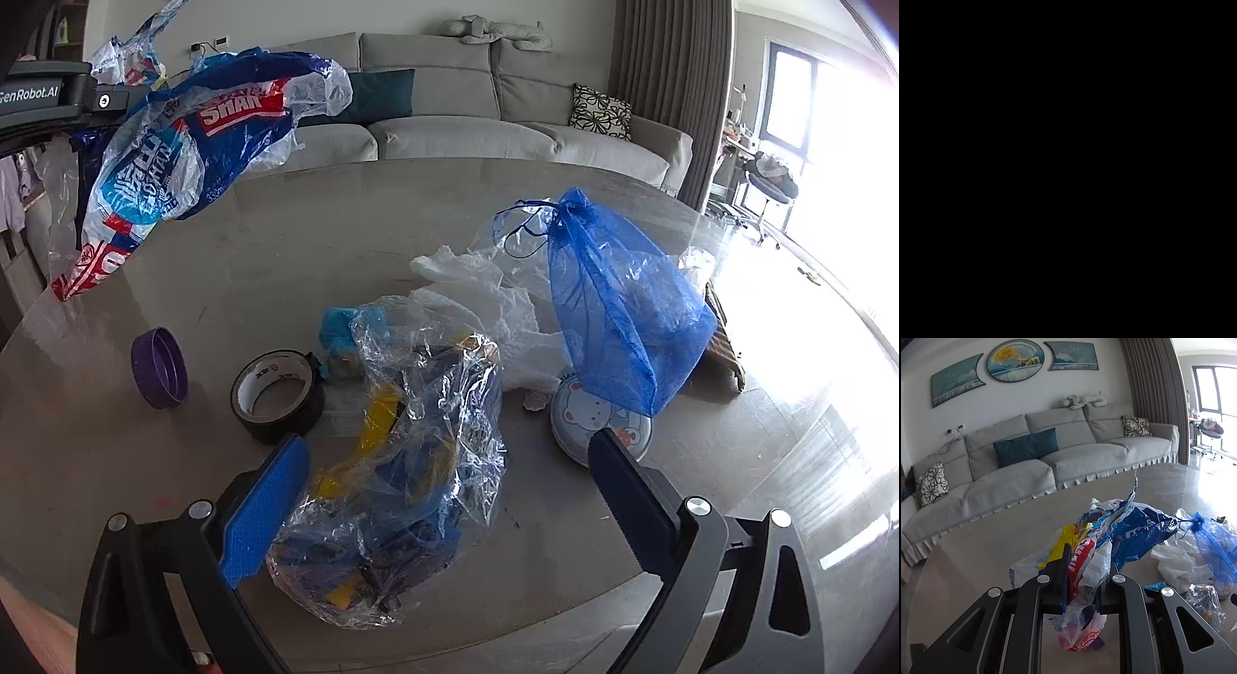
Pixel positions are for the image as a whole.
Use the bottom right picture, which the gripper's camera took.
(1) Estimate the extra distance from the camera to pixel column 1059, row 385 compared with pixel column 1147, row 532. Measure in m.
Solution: 1.51 m
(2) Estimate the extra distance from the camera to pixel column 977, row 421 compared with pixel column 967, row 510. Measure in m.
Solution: 0.49 m
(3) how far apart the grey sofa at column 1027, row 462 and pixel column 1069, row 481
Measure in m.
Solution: 0.45 m
